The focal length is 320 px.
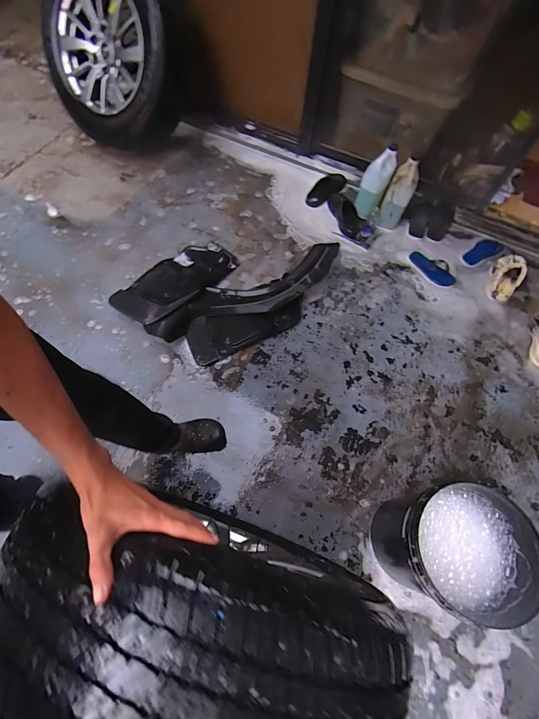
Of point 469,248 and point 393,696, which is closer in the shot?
point 393,696

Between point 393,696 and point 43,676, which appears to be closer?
point 43,676

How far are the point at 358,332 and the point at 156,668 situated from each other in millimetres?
1297

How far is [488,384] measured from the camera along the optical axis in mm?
1322

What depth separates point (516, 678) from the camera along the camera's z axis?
0.91m

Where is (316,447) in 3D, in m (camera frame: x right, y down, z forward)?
(0.176, 0.333, 1.186)

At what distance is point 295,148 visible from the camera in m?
1.93

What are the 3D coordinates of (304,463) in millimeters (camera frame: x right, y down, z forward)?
(128, 385, 1156)

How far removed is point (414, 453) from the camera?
119.5 centimetres

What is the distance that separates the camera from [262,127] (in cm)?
199.7

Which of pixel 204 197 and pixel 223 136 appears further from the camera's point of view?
pixel 223 136

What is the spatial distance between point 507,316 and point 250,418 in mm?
1221

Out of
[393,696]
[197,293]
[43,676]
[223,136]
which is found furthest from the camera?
[223,136]

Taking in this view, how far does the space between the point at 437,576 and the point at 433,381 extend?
2.456ft

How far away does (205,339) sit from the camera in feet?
4.47

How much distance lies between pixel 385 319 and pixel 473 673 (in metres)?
1.22

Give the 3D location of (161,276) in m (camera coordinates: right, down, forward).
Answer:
(-0.501, -0.379, 1.484)

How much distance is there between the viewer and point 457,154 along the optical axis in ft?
5.38

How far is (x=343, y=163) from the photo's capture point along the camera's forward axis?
1.88 metres

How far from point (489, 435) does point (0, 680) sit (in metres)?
1.45

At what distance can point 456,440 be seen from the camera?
1.22m

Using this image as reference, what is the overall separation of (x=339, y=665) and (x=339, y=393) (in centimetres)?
98.8

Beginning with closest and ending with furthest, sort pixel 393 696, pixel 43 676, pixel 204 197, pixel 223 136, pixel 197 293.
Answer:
pixel 43 676 → pixel 393 696 → pixel 197 293 → pixel 204 197 → pixel 223 136
